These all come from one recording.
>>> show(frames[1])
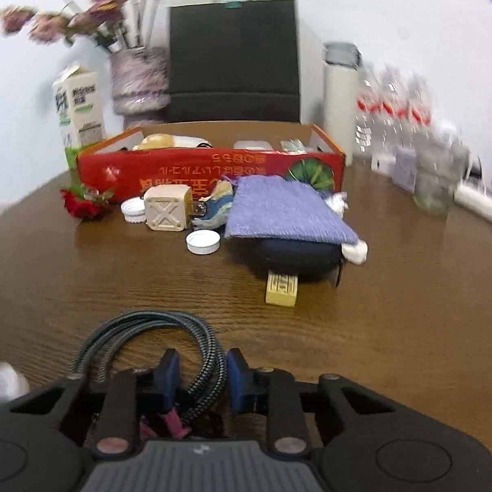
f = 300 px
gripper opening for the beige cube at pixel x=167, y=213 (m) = 0.048
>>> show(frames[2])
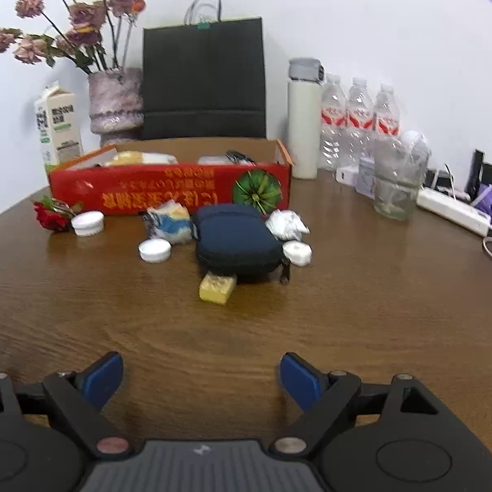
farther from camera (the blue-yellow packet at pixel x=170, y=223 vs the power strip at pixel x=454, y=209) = power strip
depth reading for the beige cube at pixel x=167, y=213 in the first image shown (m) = 0.292
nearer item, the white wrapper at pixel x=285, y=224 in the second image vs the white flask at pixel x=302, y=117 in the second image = white wrapper
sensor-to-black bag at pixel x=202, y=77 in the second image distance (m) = 0.486
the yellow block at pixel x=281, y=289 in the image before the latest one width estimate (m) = 0.022
